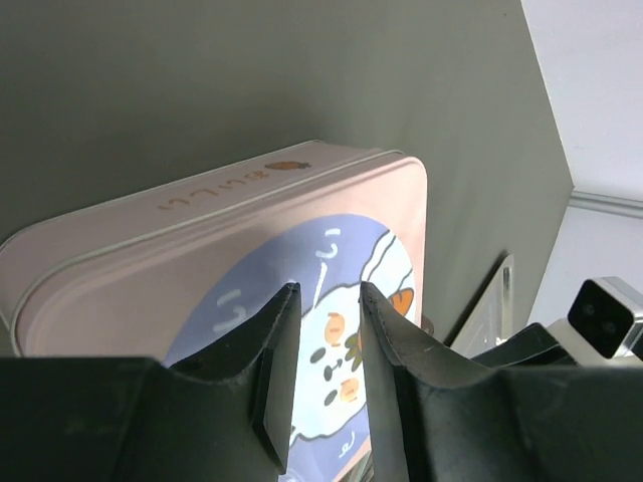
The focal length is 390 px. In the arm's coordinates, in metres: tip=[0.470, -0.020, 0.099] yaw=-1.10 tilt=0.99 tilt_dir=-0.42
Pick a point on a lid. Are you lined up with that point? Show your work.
Lid: pixel (329, 291)
Where the gripper would land if lowered straight down: (294, 279)
Gap right in the image ≈ 0.021 m
Gap up in the image ≈ -0.013 m
Image right, in the arm's axes = (cos(yaw), sin(yaw)) = (cos(-1.10), sin(-1.10)) = (0.454, -0.891)
Image up, in the arm's axes = (-sin(yaw), cos(yaw)) = (0.891, 0.454)
Move = gap right × image right + gap up × image up = 0.021 × (0.454, -0.891) + (-0.013) × (0.891, 0.454) = (-0.002, -0.025) m
New position = tip + move = (0.470, -0.020) + (-0.002, -0.025) = (0.468, -0.045) m
Distance to move = √((-0.002)² + (-0.025)²) = 0.025 m
Lined up (within 0.02 m)? 0.025 ≥ 0.02, so no
